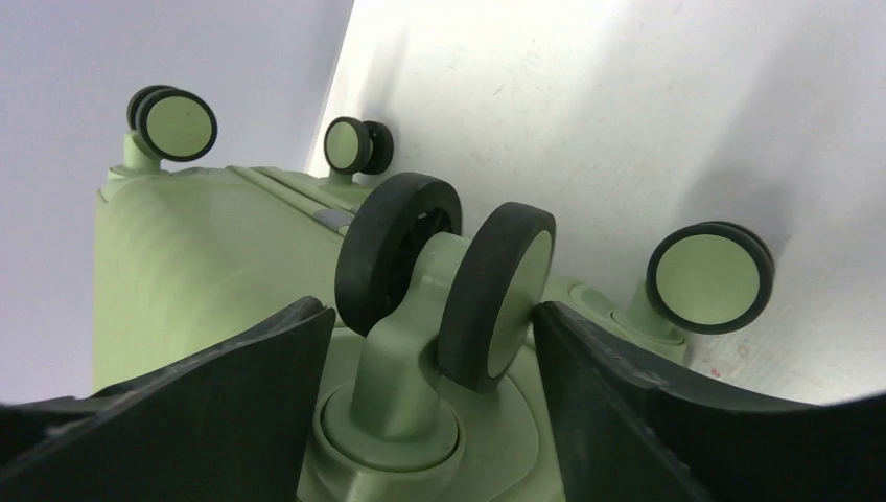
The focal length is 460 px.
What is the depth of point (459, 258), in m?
0.120
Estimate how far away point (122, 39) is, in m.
0.420
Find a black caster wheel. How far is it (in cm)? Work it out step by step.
Position in the image: (712, 264)
Endpoints: (710, 222), (710, 334)
Size in the image = 334 - 222 = 112 px
True size: about 5.5 cm
Depth = focal length * true size / size in the image = 460 * 5.5 / 112 = 22.6 cm
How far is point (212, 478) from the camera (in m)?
0.077
